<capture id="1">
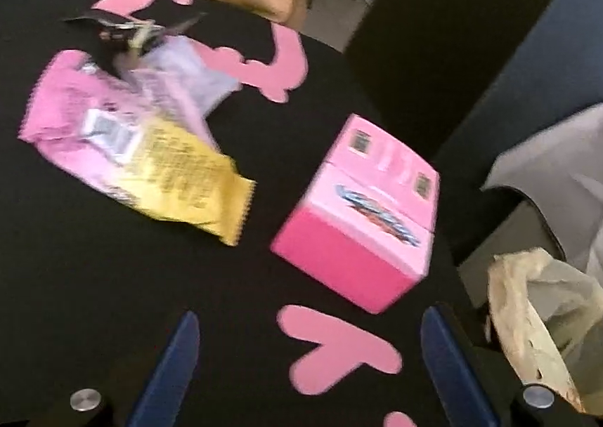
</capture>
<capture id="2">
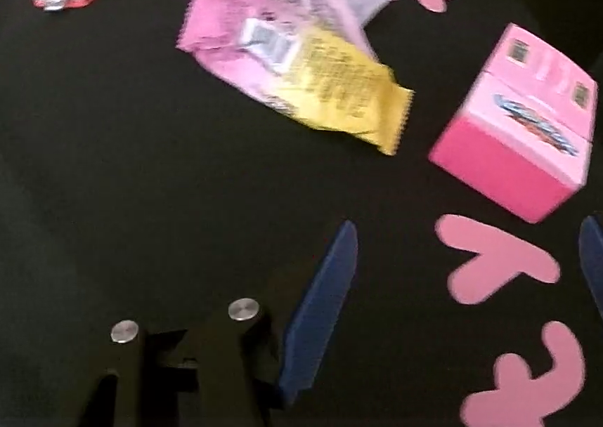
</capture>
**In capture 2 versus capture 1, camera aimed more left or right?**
left

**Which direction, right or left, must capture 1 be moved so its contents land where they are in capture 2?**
right

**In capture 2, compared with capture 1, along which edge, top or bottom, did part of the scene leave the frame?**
top

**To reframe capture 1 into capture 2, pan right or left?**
left

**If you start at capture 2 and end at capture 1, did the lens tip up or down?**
up

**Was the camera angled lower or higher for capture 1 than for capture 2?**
higher

